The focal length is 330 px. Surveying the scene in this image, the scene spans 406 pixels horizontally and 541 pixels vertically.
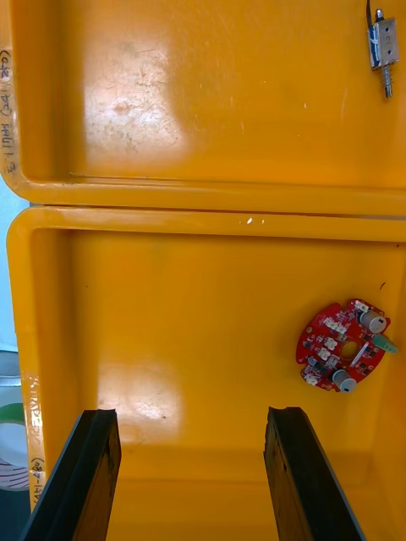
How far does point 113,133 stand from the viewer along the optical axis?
0.895 feet

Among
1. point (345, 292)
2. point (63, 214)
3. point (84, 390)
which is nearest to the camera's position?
point (63, 214)

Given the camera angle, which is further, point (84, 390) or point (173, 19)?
point (84, 390)

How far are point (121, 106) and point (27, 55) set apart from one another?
0.07 meters

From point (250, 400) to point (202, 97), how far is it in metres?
0.28

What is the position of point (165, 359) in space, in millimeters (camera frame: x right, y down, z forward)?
(-28, 93, 318)

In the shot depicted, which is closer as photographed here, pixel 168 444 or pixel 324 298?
pixel 324 298

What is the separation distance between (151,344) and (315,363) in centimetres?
15.2

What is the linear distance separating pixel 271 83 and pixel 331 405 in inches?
11.92

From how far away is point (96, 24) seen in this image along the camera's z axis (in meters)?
0.26

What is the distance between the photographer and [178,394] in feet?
1.07

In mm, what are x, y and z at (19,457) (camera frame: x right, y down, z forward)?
(-166, 186, 312)

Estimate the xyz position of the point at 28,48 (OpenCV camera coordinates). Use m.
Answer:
(-0.113, -0.145, 0.223)

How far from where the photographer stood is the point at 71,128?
272 mm

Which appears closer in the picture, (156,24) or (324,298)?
(156,24)

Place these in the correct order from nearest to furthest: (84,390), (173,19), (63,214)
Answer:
1. (63,214)
2. (173,19)
3. (84,390)

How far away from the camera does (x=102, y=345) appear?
0.32 meters

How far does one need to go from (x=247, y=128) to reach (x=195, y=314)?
16.6cm

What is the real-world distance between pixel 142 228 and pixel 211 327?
0.13 meters

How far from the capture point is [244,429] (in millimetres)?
335

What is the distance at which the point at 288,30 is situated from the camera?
0.26m

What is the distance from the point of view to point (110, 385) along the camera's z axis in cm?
32.5

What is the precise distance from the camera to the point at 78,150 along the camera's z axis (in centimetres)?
27.6
